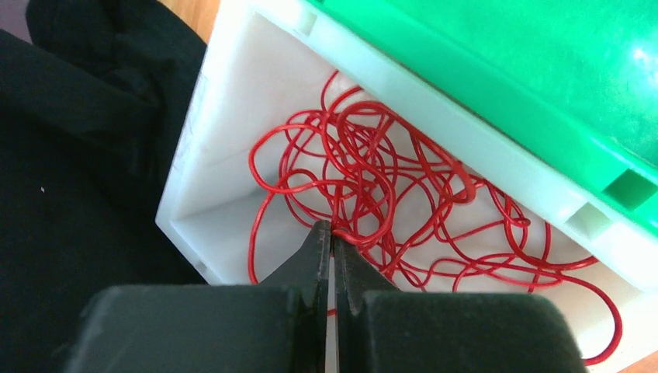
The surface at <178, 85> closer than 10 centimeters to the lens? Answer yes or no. No.
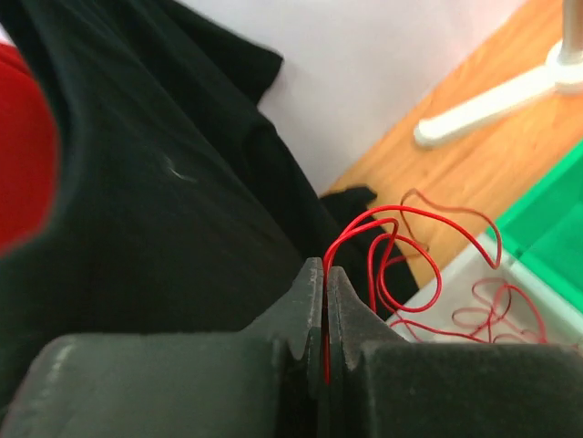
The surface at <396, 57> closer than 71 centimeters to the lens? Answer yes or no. Yes.
